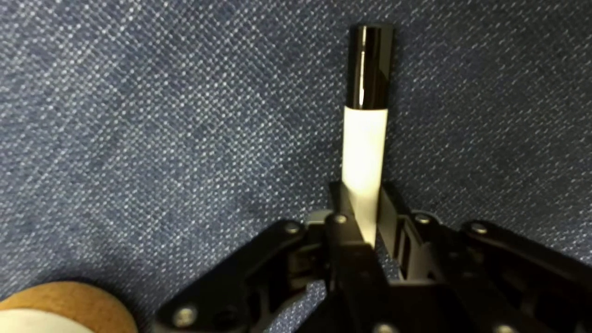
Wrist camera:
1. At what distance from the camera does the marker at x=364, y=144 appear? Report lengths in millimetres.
Approx. 149 mm
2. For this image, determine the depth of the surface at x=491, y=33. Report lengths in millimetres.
Approx. 146 mm
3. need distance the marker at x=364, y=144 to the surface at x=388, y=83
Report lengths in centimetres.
Approx. 2.7 cm
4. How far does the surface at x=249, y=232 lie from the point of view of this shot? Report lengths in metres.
Approx. 0.175 m
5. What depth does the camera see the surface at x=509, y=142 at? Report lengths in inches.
Approx. 6.4 in
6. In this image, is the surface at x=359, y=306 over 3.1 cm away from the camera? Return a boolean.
True
